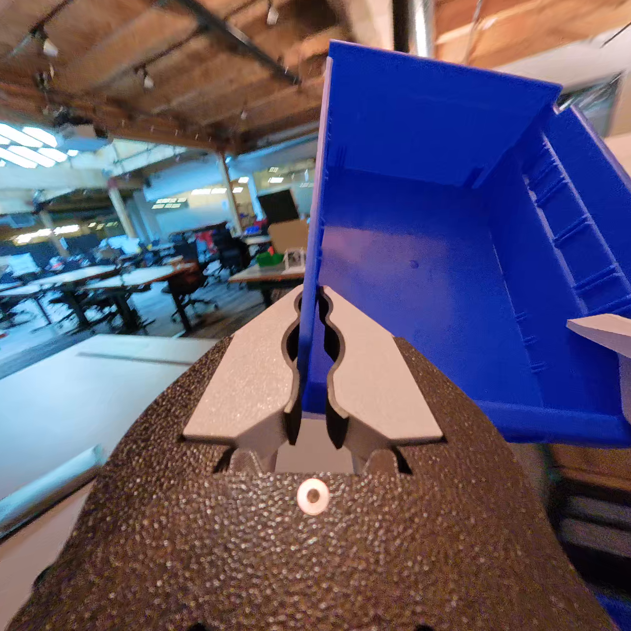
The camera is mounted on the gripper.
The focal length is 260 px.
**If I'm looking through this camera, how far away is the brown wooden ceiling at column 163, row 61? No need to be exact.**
approx. 3.71 m

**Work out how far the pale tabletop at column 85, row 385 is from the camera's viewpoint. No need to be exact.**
approx. 0.94 m

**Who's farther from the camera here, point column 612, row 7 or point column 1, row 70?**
point column 612, row 7

